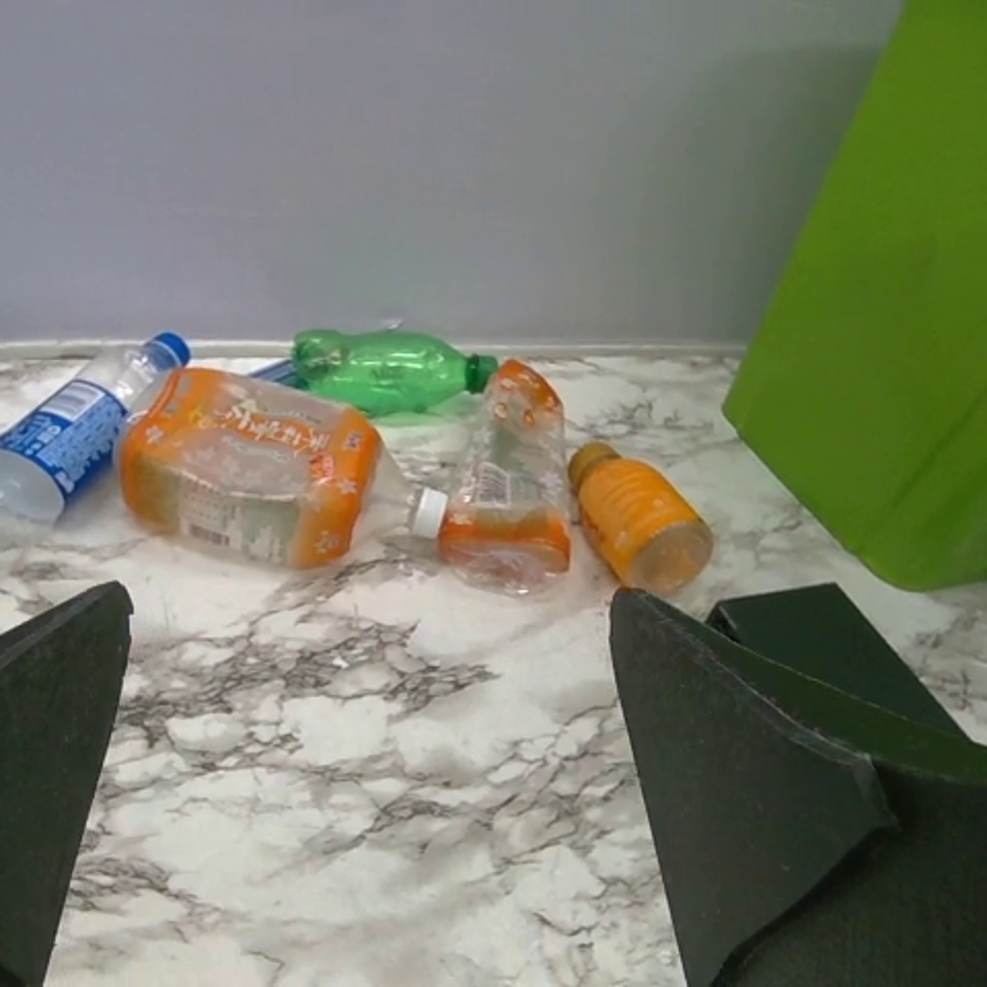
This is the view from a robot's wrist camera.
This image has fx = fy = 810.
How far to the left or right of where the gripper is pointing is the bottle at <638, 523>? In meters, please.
right: 0.153m
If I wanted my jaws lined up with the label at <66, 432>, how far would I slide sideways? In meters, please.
left: 0.195m
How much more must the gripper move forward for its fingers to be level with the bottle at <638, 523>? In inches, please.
approximately 9.2in
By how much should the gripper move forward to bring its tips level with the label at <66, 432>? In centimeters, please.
approximately 25.9cm
